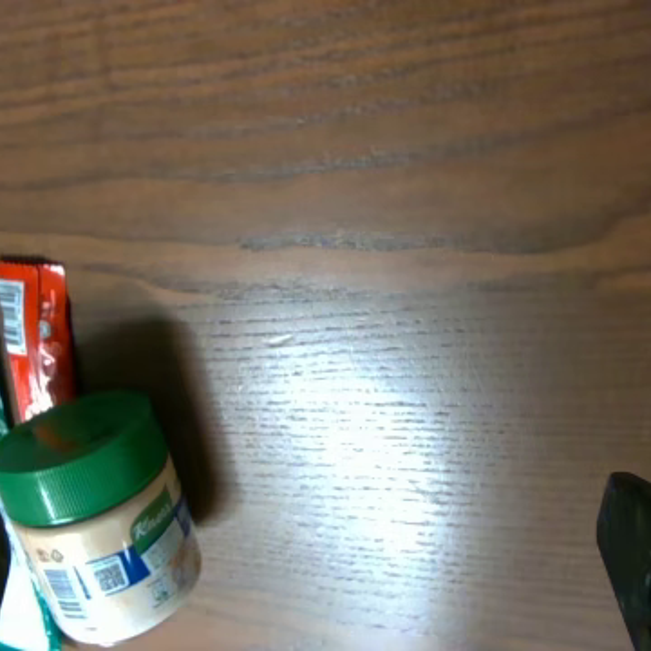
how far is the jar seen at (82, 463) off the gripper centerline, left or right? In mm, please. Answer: left: 75 millimetres
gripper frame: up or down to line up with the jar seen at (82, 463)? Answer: down
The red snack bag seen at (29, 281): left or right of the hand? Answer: left
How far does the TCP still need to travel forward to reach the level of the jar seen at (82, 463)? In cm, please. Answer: 9.9 centimetres
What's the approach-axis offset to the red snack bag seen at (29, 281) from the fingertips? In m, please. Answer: 0.164 metres
